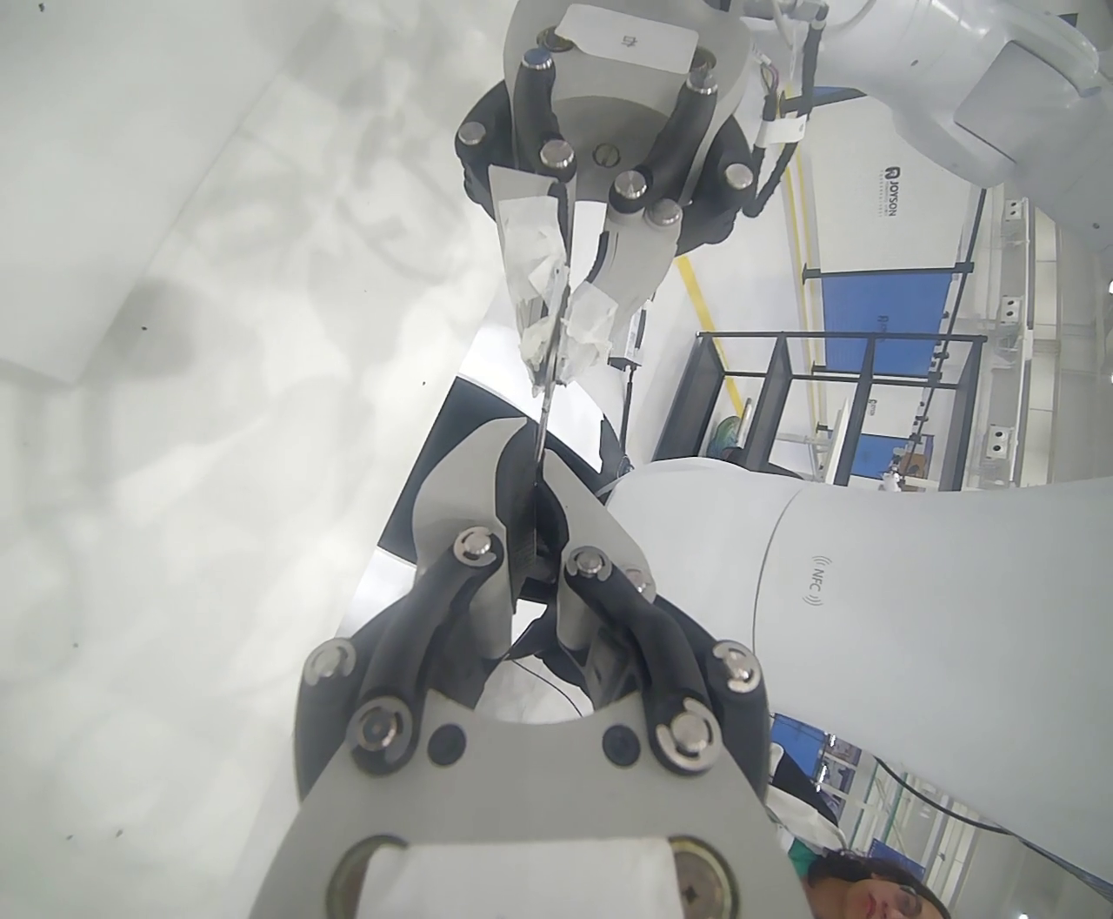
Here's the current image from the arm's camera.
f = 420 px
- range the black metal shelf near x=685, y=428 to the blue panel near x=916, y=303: 122.8 inches.
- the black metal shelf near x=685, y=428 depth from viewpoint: 85.4 inches.
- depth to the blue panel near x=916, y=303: 136.6 inches.
